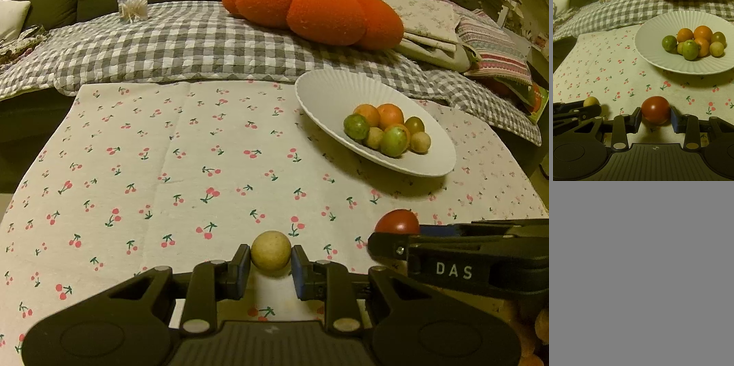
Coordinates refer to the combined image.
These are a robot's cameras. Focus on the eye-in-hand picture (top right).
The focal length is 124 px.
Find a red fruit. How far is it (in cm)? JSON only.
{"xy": [655, 109], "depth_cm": 12.7}
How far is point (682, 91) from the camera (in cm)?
18.6
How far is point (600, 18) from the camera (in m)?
0.388
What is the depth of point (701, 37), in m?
0.213
